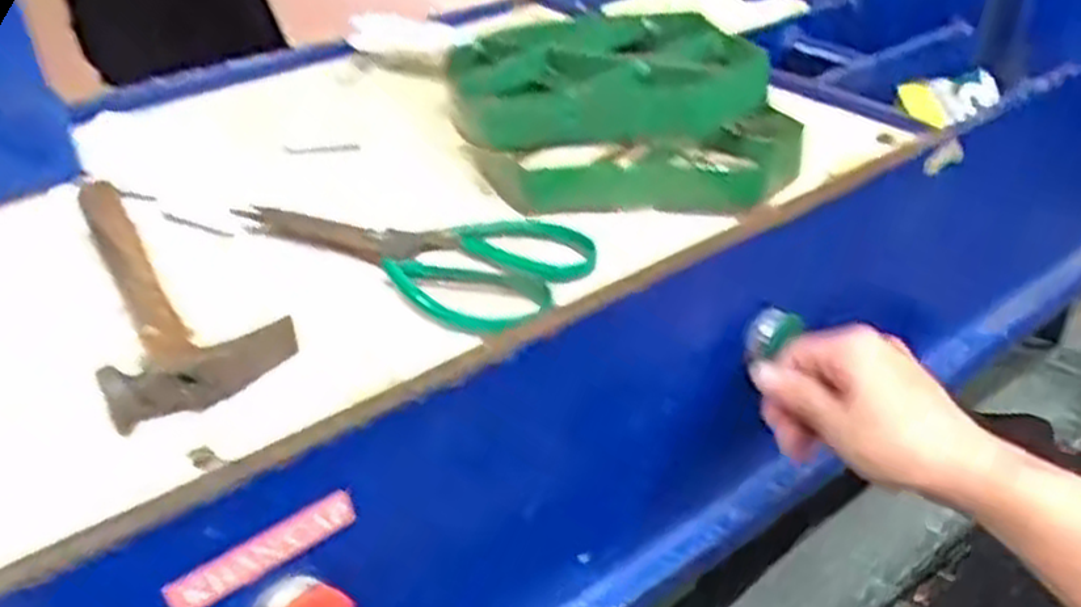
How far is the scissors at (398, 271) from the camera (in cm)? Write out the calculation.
Edge pixels: (252, 229), (594, 248)
Physical span across the view ≈ 19.1 cm
Span in pixels = √((594 − 252)² + (248 − 229)²) = 343 px
Focal length ≈ 990 px
Distance = focal length × physical span ÷ span in pixels = 990 × 19.1 ÷ 343 = 55.1 cm
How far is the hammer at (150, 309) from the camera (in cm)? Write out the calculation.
Edge pixels: (119, 195), (119, 434)
Physical span across the view ≈ 12.5 cm
Span in pixels = 434 − 195 = 239 px
Distance = focal length × physical span ÷ span in pixels = 990 × 12.5 ÷ 239 = 51.8 cm
